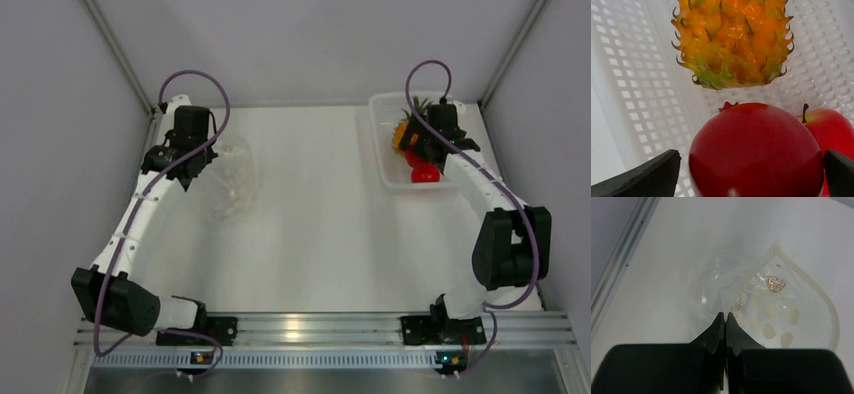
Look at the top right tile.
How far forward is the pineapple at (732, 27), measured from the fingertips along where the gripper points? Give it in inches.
3.5

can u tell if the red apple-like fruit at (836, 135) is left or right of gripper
right

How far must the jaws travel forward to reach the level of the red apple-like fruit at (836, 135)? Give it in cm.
4.0

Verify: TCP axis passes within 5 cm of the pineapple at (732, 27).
Yes

